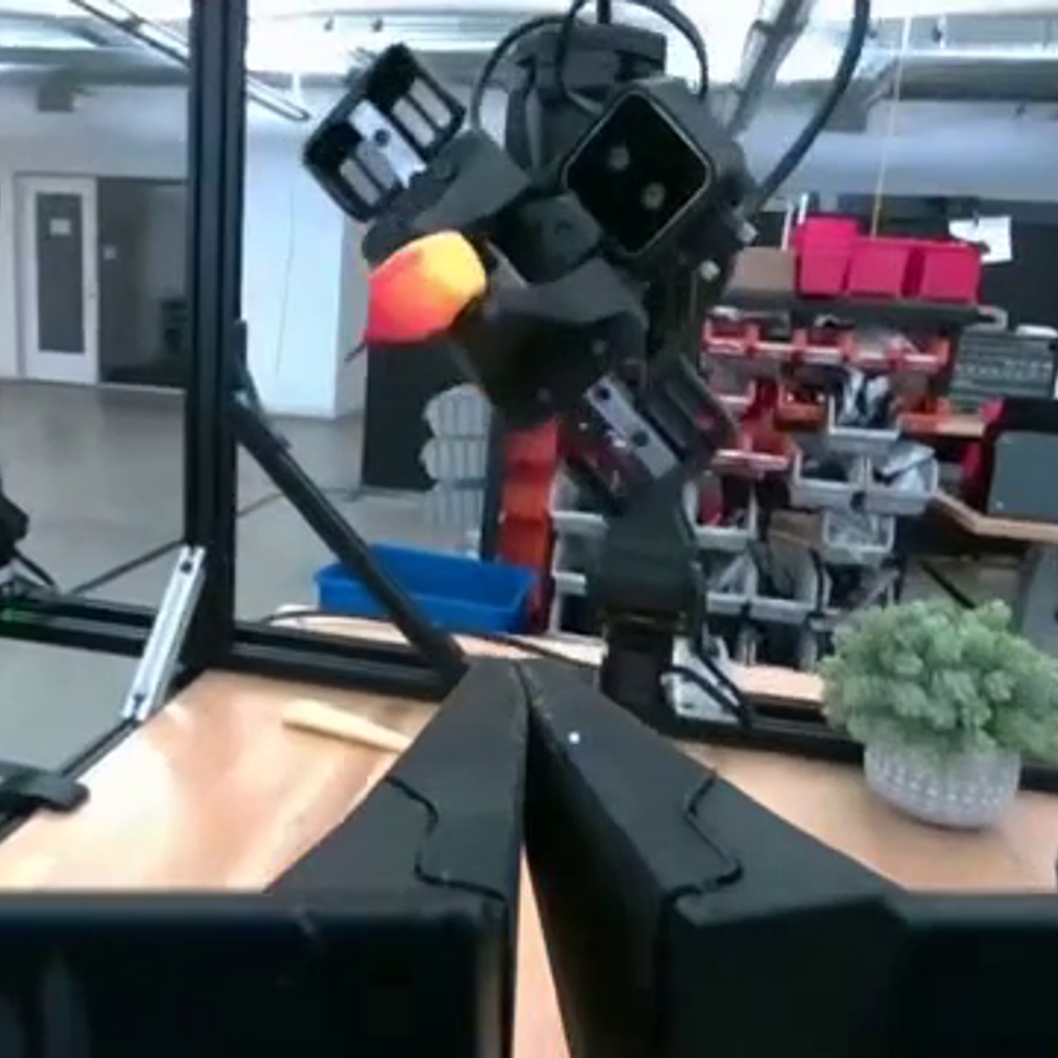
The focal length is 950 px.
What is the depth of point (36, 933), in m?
0.034
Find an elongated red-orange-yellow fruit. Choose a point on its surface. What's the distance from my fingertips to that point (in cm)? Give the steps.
Where the fingertips would meet: at (511, 694), depth ≈ 10.9 cm
Elongated red-orange-yellow fruit: at (430, 280), depth ≈ 25.6 cm
Forward = object depth - fingertip depth = 25.6 - 10.9 = 14.7 cm
Right of the fingertips ≈ -0.7 cm
Down from the fingertips ≈ -8.6 cm
Straight-line distance = √(forward² + right² + down²) = √(14.7² + (-0.7)² + (-8.6)²) = 17.0 cm
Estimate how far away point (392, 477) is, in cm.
473.1
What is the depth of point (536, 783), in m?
0.086
